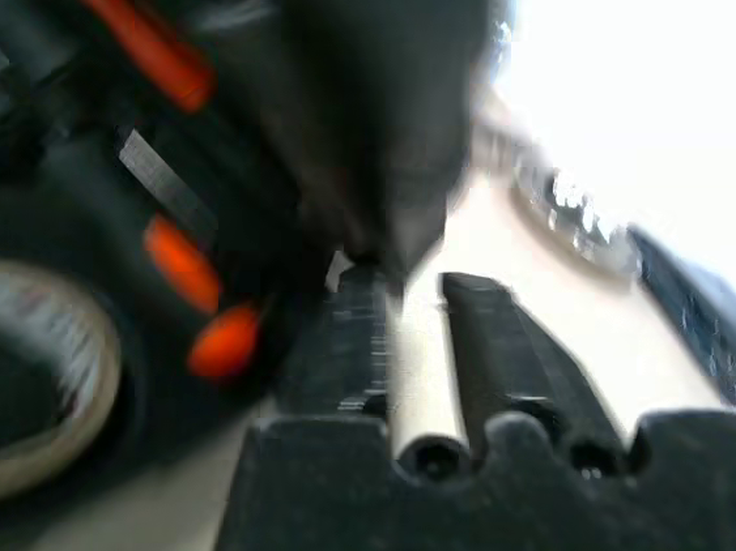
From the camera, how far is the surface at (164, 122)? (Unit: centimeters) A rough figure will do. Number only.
13
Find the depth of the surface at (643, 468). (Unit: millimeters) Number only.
55
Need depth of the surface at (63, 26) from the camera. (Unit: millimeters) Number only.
131
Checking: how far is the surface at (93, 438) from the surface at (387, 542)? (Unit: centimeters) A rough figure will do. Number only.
10
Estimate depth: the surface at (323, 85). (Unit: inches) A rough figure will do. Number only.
3
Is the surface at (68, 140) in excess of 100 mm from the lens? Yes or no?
yes
